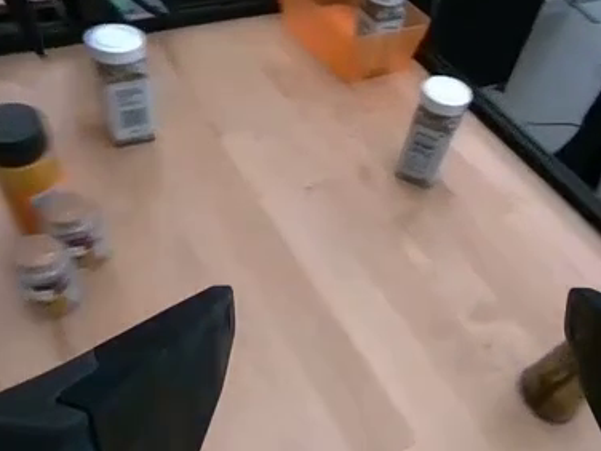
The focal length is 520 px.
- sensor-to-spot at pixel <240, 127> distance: 56.1 cm.
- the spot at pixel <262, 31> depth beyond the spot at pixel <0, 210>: 22.3 cm.
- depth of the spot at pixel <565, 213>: 52.6 cm.
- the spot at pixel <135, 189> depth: 49.2 cm.
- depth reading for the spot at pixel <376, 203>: 50.9 cm.
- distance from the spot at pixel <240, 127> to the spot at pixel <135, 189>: 13.3 cm.
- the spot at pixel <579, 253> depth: 49.2 cm.
